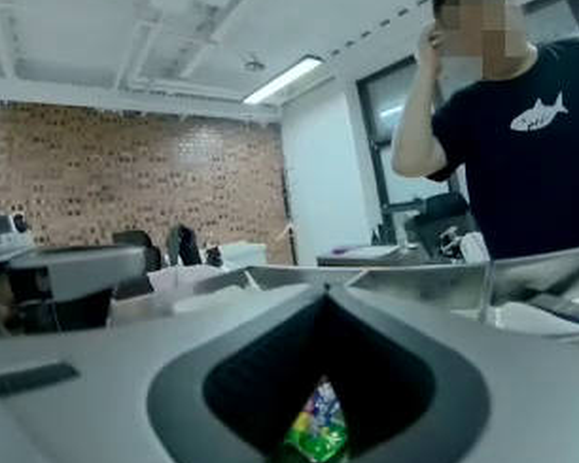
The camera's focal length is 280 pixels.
Camera distance of the point at 210,57 in meters? Return JSON.
Answer:
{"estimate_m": 2.72}
Depth reading at the point at 139,178 in meters? Return JSON.
Answer:
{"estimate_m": 3.23}
Measure how far the point at 139,178 and the point at 210,57 are from each other. Answer in meters. Return JSON.
Answer:
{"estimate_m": 1.64}
Which one is closer to the lens, the point at 122,178 or the point at 260,172, in this image? Return JSON.
Answer:
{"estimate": "point at 122,178"}
Could you estimate how far the point at 303,85 is from the camera in meters? Return JSON.
Answer:
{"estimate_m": 3.42}
Measure how far the point at 260,172 and the point at 316,188 are from each other. Answer in meters. Return JSON.
Answer:
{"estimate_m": 0.96}
Between the point at 122,178 and the point at 279,51, what's the distance in meters? Return JSON.
Answer:
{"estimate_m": 2.32}
